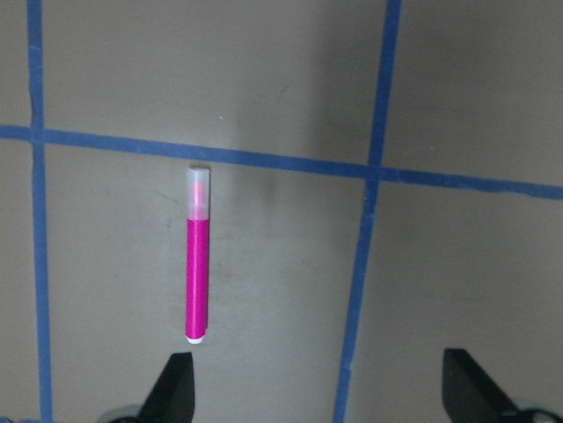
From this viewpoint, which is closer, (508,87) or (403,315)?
(508,87)

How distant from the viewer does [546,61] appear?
0.283 meters

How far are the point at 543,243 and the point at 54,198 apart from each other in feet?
1.211

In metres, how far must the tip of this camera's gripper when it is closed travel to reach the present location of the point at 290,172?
0.162

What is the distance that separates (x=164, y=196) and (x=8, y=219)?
0.382 feet

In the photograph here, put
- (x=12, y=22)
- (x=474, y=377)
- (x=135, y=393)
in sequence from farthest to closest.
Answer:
(x=135, y=393)
(x=12, y=22)
(x=474, y=377)

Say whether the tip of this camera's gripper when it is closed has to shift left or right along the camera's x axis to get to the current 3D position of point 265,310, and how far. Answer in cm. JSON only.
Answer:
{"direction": "left", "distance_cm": 2.7}

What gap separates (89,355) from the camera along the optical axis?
326 mm

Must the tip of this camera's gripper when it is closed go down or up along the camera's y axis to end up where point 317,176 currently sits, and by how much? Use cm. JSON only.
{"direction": "up", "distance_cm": 8.4}

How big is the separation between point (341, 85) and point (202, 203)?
12.7cm

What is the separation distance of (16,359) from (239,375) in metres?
0.179

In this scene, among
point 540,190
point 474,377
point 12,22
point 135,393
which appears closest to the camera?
point 474,377

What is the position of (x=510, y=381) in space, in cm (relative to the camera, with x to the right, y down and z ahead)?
(19.0, 14.0, 34.0)

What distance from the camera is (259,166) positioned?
0.295 m

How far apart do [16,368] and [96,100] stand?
224 mm

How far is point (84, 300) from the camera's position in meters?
0.315

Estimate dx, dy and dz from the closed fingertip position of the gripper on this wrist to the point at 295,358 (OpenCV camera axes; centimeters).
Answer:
(-0.3, 6.0, 17.1)

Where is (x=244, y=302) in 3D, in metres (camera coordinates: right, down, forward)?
(-0.031, 0.070, 0.319)

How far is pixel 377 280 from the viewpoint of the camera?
1.041ft

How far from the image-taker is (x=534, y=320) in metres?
0.328

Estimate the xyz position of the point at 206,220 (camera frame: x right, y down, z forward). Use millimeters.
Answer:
(-56, 5, 295)

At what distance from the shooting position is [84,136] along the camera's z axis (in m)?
0.287

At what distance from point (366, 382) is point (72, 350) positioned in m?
0.239

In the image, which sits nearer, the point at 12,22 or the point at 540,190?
the point at 12,22

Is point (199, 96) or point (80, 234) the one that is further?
point (80, 234)

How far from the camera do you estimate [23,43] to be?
273 millimetres

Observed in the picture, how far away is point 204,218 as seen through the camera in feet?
0.959
